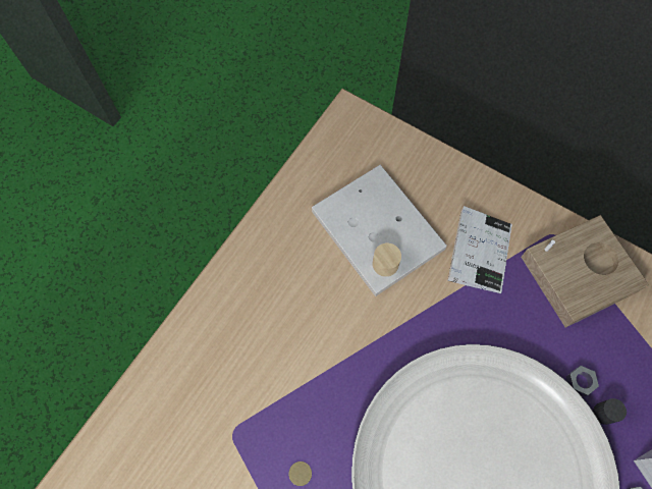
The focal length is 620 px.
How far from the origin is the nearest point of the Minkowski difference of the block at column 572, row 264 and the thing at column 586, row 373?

0.044 m

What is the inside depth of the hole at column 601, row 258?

0.014 m

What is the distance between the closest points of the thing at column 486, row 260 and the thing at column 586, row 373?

0.107 m

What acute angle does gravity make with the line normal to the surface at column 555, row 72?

90°

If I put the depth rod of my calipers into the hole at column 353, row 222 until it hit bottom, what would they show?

0.003 m

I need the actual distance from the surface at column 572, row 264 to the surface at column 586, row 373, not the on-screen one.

0.114 m

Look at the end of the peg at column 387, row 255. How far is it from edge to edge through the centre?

0.029 m

